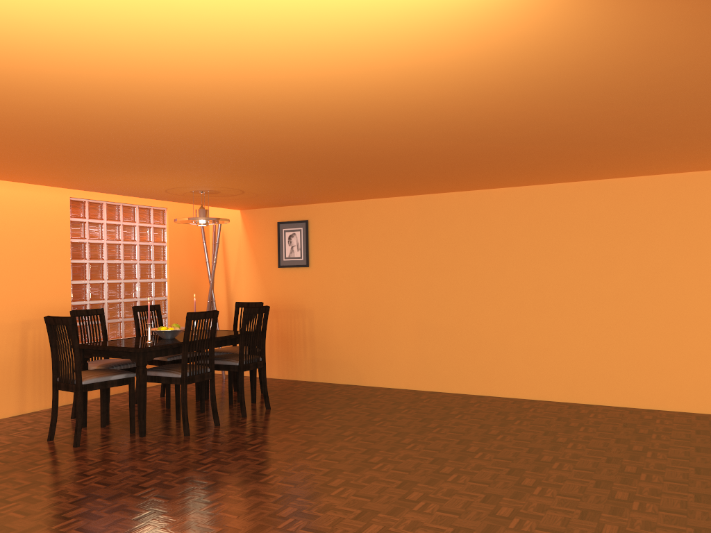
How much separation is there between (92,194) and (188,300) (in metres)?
1.49

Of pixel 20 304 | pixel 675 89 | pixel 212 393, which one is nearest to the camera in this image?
pixel 675 89

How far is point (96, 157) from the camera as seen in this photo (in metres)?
3.46

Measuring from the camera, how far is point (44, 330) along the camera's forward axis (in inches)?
193

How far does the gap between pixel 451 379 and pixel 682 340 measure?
179cm

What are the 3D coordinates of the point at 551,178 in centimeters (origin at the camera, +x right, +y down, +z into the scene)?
(146, -65, 458)

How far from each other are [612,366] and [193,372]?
3.06 meters

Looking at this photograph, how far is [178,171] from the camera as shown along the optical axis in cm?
396

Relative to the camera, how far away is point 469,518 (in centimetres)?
257

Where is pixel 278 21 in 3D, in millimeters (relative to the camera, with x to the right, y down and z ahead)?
(-208, -659, 1653)

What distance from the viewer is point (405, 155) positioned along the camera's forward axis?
11.8 feet

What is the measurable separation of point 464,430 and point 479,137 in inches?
76.0

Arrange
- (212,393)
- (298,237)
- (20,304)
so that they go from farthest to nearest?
(298,237) → (20,304) → (212,393)

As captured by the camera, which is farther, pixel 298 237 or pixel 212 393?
pixel 298 237

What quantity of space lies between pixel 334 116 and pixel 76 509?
2.09m

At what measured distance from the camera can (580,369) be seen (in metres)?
4.75

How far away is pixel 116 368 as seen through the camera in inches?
173

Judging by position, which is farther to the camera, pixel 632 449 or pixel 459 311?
pixel 459 311

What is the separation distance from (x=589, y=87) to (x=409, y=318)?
3.37 m

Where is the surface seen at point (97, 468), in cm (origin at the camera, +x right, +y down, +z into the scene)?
(-140, 110, 334)

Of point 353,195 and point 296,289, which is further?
point 296,289

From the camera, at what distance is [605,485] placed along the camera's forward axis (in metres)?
2.94

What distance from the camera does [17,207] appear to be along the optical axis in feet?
15.5
